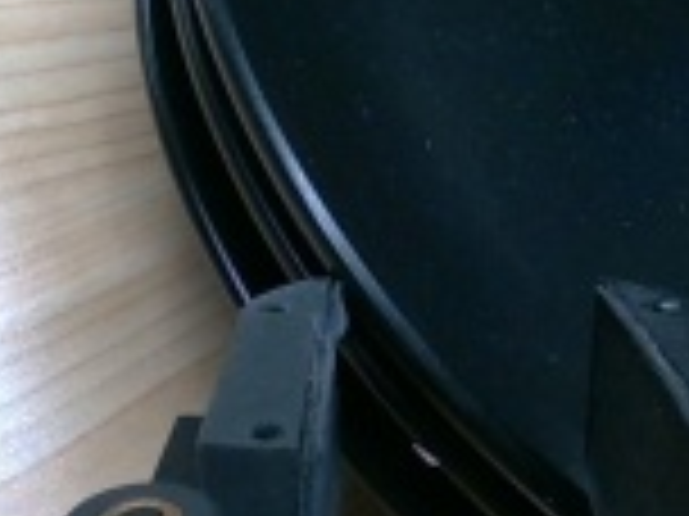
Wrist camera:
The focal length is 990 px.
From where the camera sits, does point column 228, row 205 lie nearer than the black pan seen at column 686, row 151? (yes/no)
Yes
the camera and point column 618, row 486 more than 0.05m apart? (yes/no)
Yes
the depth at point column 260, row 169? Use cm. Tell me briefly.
The distance between the lens and point column 260, row 169 is 11.1cm.
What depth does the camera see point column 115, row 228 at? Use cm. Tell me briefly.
Point column 115, row 228 has a depth from the camera of 15.2cm.
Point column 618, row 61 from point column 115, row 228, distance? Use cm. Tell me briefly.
The segment joining point column 618, row 61 and point column 115, row 228 has a length of 11.5cm.
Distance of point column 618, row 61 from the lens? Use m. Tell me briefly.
Relative to the camera, point column 618, row 61 sits at a depth of 0.208m.
